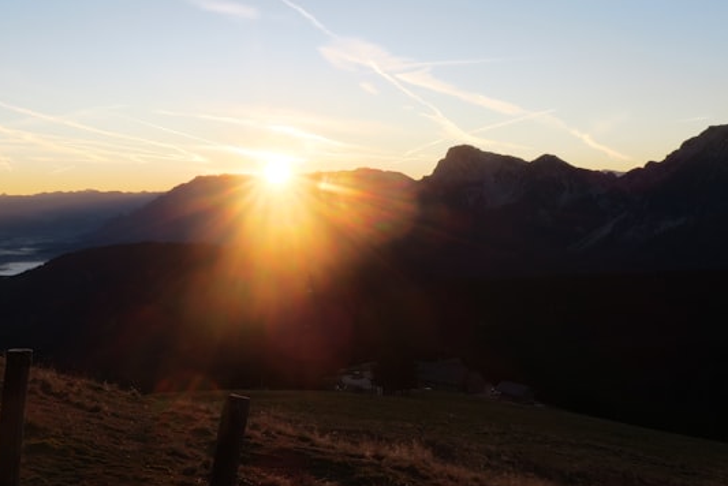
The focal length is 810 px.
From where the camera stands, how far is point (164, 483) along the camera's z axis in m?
12.9

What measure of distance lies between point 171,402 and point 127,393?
4.23 feet

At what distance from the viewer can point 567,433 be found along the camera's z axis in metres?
35.6

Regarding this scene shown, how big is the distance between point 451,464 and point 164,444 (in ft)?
26.0

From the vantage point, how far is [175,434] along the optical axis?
17.2 meters

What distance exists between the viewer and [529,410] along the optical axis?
43464mm

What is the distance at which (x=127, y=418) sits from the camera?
18.0 meters

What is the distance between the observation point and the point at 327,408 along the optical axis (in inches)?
1281

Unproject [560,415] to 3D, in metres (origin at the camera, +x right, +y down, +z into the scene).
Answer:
(10.11, 9.03, 42.79)

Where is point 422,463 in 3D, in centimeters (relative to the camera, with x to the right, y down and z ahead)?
(132, 509, 1866)

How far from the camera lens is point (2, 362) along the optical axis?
75.4 feet

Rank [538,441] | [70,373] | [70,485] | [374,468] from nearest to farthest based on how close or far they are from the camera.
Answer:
[70,485]
[374,468]
[70,373]
[538,441]

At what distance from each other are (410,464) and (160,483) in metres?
6.69

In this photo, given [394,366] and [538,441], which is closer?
[538,441]

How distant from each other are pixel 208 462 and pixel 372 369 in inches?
2504

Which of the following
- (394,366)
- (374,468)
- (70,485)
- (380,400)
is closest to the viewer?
(70,485)

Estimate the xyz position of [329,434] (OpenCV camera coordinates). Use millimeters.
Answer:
(-1024, 5657, 23628)

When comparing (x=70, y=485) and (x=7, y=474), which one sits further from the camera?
(x=70, y=485)

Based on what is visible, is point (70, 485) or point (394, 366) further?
point (394, 366)

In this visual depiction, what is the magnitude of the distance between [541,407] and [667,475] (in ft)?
69.1

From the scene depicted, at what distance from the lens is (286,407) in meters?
31.7

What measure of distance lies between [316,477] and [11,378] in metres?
9.92

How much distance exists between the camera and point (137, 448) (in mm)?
15213
